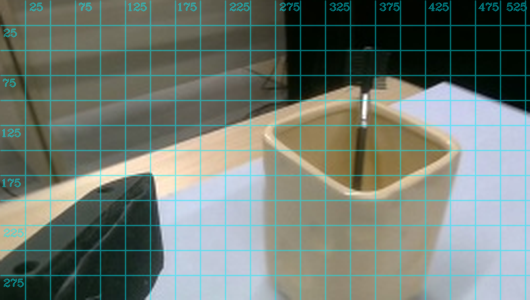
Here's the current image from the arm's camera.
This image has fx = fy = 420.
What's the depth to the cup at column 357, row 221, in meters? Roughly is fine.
Roughly 0.18 m
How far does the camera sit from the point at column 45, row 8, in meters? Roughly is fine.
Roughly 1.25 m
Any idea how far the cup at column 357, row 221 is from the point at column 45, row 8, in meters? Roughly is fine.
Roughly 1.32 m
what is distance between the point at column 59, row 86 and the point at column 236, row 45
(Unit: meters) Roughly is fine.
Roughly 0.66 m
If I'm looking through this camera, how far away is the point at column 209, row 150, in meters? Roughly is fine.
Roughly 0.45 m
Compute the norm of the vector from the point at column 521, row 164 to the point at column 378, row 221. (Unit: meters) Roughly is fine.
Roughly 0.29 m
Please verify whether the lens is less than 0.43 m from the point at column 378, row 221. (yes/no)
Yes
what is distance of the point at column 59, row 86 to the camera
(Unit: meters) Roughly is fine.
Roughly 1.36 m
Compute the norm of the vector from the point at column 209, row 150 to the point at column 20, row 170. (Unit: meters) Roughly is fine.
Roughly 1.26 m
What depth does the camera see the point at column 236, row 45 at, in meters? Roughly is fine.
Roughly 1.71 m
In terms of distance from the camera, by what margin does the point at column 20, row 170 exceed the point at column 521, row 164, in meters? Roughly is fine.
Roughly 1.09 m
